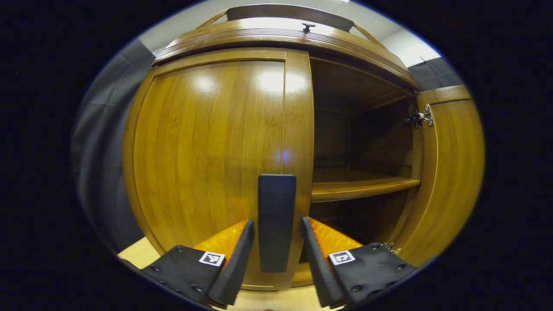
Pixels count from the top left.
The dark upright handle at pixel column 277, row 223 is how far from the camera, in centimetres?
12 centimeters
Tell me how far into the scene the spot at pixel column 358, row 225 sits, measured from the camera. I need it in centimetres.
37 centimeters
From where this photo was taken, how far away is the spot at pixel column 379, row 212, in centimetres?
29 centimeters
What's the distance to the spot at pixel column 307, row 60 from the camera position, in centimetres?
14 centimeters
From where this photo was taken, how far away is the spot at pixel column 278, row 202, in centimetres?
12 centimeters
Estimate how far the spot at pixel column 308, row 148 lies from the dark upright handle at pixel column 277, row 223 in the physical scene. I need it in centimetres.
9 centimeters
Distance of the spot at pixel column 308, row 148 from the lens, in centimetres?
14 centimeters
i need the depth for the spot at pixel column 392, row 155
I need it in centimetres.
26 centimeters
